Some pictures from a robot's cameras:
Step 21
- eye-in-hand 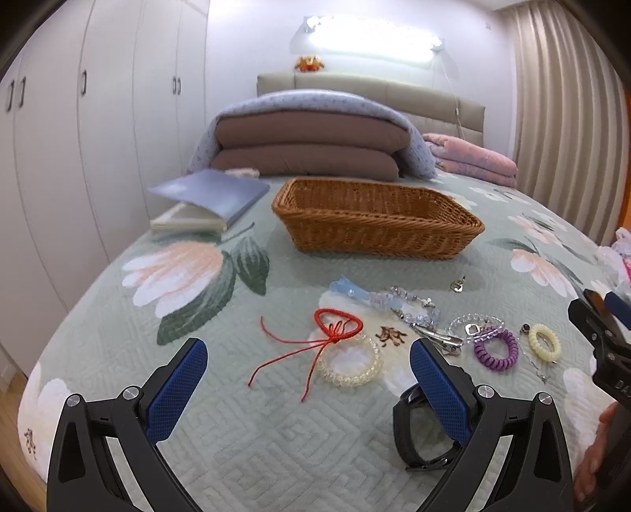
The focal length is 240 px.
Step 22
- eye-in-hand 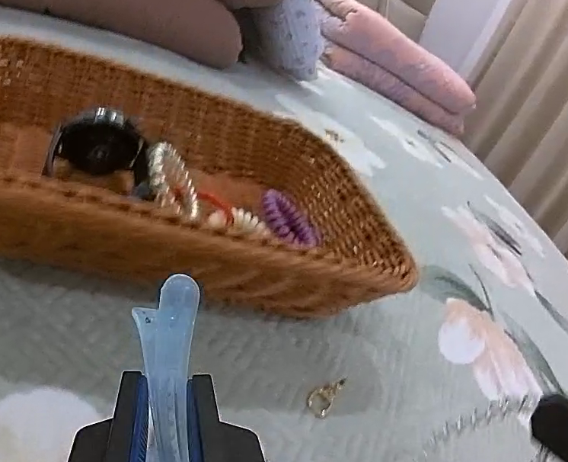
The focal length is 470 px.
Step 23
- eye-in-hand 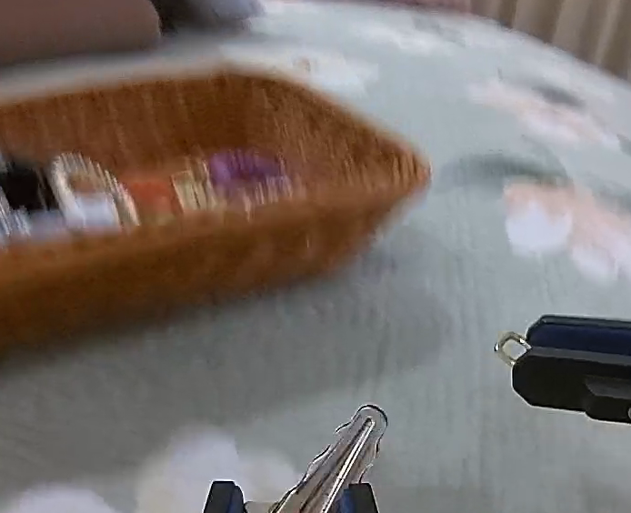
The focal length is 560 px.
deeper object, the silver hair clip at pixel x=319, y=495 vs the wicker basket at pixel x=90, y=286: wicker basket
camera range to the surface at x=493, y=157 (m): 0.48
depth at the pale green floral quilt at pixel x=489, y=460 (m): 0.20
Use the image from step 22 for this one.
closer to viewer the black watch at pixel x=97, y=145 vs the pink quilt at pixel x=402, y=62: black watch
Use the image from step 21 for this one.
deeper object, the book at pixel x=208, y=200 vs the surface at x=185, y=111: surface at x=185, y=111
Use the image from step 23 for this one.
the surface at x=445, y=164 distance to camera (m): 0.44
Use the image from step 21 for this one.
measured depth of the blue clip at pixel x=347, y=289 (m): 0.25
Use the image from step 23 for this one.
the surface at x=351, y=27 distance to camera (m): 0.97
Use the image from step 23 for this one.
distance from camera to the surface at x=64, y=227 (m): 0.21
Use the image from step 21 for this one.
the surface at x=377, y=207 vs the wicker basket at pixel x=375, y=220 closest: wicker basket at pixel x=375, y=220
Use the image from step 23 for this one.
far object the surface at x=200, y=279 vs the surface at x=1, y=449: surface at x=200, y=279
